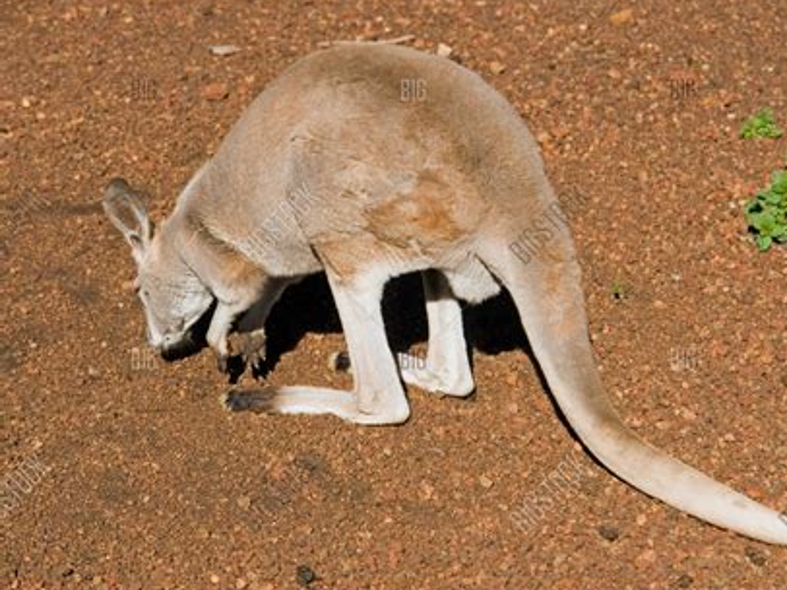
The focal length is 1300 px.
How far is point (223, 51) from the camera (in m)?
6.59
